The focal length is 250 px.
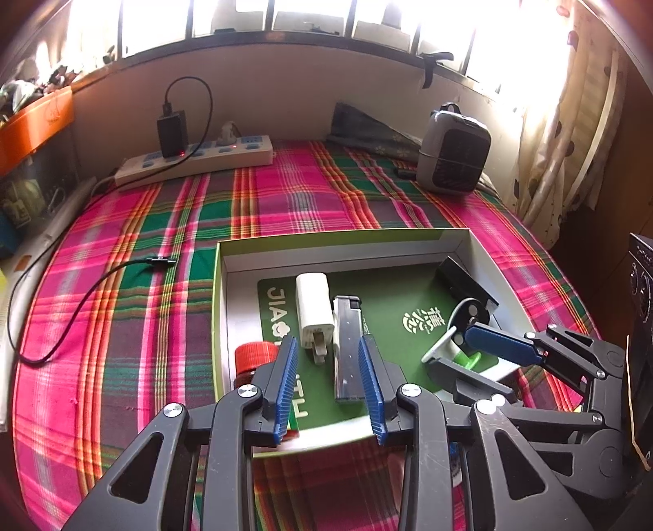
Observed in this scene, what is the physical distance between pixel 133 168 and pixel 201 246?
227 mm

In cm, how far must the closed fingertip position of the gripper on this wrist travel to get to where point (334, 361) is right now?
3.1

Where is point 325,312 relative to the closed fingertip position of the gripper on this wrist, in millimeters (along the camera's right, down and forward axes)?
(0, -14, 18)

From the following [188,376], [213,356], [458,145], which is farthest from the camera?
[458,145]

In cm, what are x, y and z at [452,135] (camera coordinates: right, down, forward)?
(17.6, -19.7, 27.6)

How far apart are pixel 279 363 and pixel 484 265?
0.707ft

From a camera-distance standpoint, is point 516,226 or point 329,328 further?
point 516,226

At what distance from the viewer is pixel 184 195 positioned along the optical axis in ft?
0.896

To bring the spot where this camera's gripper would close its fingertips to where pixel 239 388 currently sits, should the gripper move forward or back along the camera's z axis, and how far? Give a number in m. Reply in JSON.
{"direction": "back", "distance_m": 0.051}

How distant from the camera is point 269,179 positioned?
0.310 m

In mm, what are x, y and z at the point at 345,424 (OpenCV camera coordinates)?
(12, 89, 134)

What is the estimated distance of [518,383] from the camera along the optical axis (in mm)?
160

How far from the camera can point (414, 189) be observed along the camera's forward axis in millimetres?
354

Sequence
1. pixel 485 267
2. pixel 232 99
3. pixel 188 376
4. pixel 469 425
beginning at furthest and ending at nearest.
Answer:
pixel 232 99, pixel 485 267, pixel 188 376, pixel 469 425

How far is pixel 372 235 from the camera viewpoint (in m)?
0.206

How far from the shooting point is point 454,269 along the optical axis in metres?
0.199

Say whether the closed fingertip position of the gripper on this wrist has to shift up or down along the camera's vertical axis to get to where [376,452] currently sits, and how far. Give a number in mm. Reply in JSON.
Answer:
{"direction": "down", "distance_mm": 73}

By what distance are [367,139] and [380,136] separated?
0.086 ft

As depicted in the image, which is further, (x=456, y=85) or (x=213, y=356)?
(x=456, y=85)

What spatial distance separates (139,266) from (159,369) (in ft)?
0.354

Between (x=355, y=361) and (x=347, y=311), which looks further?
(x=347, y=311)

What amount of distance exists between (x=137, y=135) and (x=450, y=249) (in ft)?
1.742

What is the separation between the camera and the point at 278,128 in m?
0.396

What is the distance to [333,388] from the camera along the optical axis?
149mm

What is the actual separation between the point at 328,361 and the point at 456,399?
0.085 m

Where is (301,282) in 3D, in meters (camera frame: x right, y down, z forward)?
(-0.016, 0.003, 0.162)

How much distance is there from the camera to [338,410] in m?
0.140
